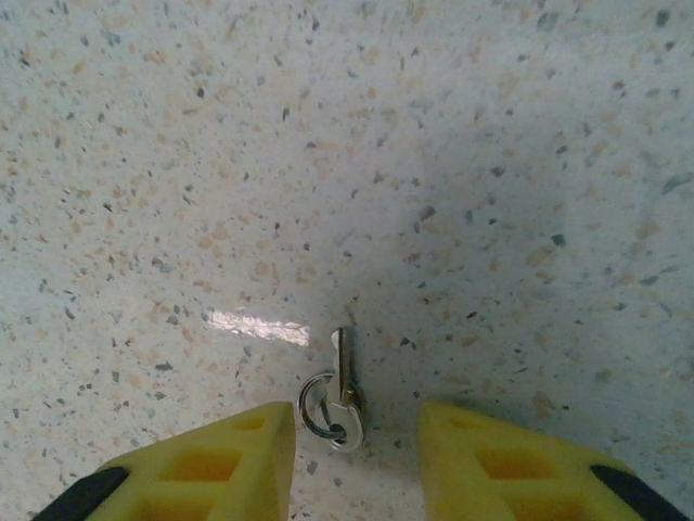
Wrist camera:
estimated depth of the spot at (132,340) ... 0.117 metres
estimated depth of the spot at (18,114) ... 0.114 metres
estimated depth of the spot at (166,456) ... 0.068 metres
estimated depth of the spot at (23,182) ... 0.118 metres
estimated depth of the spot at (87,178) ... 0.112 metres
